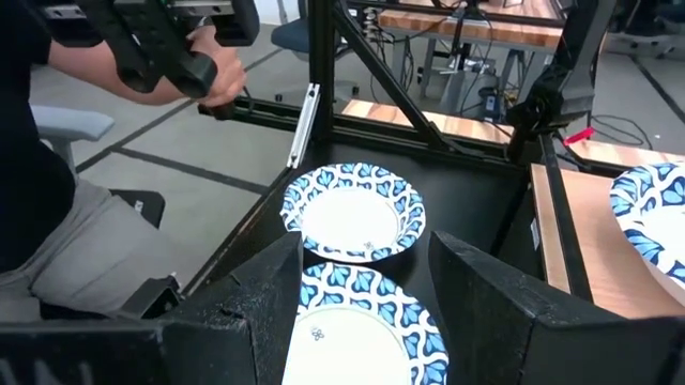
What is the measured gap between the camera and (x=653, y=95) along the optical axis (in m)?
3.149

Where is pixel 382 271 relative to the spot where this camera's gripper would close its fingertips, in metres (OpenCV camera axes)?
(0.041, 0.078, 0.316)

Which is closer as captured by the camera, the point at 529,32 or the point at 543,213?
the point at 543,213

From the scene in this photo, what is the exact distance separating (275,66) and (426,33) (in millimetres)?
2194

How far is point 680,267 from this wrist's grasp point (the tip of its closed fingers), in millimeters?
200

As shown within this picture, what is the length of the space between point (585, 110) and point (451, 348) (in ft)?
1.288

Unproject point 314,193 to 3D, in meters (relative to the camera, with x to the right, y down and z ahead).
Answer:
(-0.039, 0.002, 0.508)

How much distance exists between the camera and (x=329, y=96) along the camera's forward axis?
0.631 m

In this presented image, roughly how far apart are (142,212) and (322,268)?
2.340ft

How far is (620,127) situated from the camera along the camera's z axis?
104.29 inches

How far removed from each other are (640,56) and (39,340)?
561.0 cm

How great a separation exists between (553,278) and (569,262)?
0.114ft

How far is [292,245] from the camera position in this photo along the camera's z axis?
0.305ft

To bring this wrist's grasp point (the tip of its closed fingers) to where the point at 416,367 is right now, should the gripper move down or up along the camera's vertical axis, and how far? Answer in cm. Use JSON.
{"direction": "down", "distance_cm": 14.2}

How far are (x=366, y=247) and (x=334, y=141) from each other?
0.276m

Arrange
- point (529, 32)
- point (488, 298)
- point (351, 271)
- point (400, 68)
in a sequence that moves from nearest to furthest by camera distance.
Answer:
point (488, 298) < point (351, 271) < point (529, 32) < point (400, 68)

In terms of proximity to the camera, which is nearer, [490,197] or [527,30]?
[490,197]

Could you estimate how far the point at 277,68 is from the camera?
337.7 cm

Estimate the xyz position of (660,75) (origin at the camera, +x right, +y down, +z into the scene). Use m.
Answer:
(3.302, -1.198, 3.552)

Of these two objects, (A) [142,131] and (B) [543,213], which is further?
(A) [142,131]

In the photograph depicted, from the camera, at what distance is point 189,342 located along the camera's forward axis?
0.131 feet

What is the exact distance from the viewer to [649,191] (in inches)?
10.61

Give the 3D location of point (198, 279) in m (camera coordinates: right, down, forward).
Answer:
(-0.169, 0.105, 0.413)

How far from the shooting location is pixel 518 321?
6.4cm

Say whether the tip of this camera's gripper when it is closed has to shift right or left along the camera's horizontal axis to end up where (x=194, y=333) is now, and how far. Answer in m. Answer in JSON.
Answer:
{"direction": "left", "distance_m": 0.028}

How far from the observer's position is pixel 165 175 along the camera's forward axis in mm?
2051

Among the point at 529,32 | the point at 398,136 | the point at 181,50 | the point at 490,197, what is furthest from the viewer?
the point at 529,32
